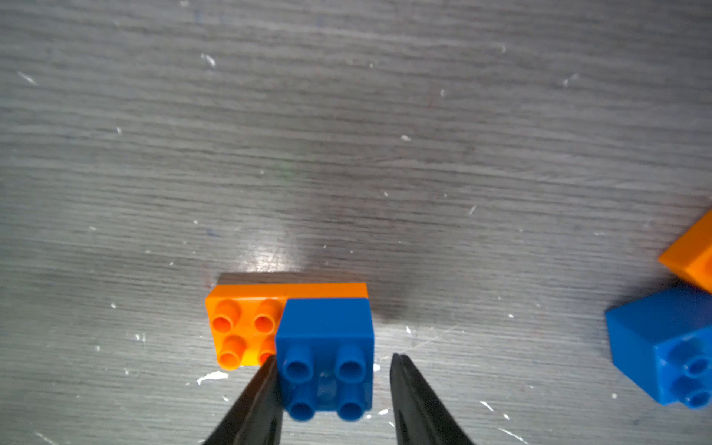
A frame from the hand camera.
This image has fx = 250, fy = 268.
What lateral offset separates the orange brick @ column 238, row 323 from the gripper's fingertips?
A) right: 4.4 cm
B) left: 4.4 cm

B

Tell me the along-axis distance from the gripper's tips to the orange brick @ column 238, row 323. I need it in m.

0.009 m

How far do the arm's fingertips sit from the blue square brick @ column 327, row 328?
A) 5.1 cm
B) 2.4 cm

B

